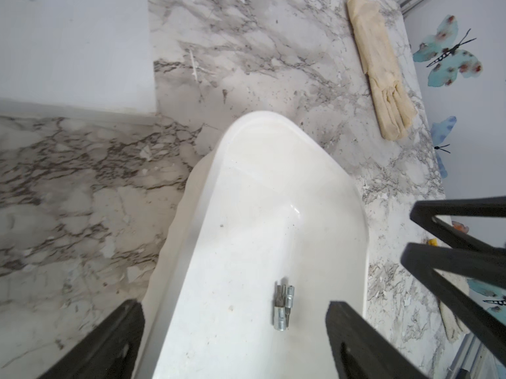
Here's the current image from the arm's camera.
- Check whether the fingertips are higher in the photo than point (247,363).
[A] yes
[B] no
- A
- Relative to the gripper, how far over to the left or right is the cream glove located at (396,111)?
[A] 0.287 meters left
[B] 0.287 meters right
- B
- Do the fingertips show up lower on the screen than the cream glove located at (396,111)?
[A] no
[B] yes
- B
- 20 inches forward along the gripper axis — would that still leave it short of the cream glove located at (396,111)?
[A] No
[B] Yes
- A
